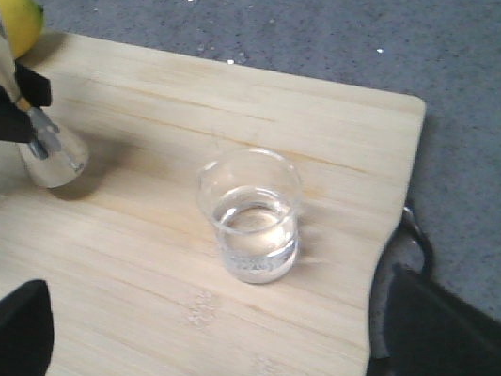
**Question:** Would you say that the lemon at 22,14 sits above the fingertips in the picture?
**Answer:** yes

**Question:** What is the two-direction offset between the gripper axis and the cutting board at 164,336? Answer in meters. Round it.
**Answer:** left by 0.03 meters and down by 0.09 meters

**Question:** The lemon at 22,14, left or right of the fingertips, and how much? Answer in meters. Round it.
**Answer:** left by 0.15 meters

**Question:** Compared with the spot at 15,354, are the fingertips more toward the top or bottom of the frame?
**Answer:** top

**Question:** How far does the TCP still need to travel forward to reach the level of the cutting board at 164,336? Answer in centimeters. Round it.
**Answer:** 10 centimeters

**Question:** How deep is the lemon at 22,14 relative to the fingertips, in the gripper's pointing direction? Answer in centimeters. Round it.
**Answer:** 28 centimeters

